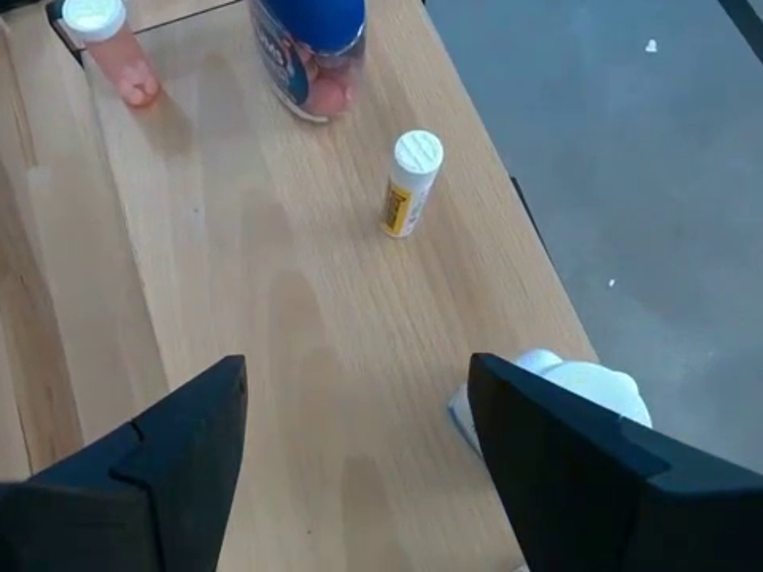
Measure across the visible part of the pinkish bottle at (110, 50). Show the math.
True span ≈ 2.3 cm
Edges: (96, 62), (132, 34)
Span in pixels = √((132 - 96)² + (62 - 34)²) = 46 px
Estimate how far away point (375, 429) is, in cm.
23.6
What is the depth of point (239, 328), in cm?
25.0
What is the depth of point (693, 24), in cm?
143.8
